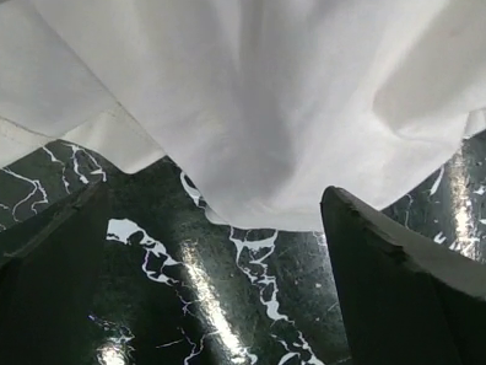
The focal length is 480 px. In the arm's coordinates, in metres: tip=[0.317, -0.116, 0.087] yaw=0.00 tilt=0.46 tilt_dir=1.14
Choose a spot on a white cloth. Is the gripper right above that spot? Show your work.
White cloth: pixel (308, 11)
Where the gripper would land: (192, 129)
Error right in the image: about 0.029 m
Error up in the image: about 0.053 m
Image right, in the arm's axes = (cos(yaw), sin(yaw)) = (cos(0.00), sin(0.00)) = (1.000, 0.000)
Image up, in the arm's axes = (-sin(yaw), cos(yaw)) = (0.000, 1.000)
Move = error right * image right + error up * image up = 0.029 * (1.000, 0.000) + 0.053 * (0.000, 1.000) = (0.029, 0.053) m
New position = tip + move = (0.317, -0.116) + (0.029, 0.053) = (0.346, -0.063) m
Length of the move = sqrt(0.029^2 + 0.053^2) = 0.060 m
Lined up (within 0.02 m)? 0.060 >= 0.02, so no
